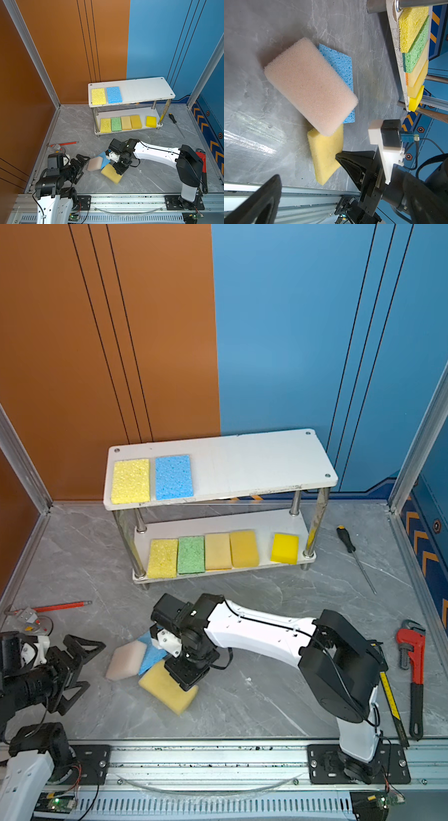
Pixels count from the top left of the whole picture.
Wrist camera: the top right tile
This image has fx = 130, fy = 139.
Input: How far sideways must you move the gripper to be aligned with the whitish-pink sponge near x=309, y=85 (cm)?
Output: left: 3.9
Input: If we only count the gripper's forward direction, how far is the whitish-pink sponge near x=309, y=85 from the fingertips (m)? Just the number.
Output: 0.092
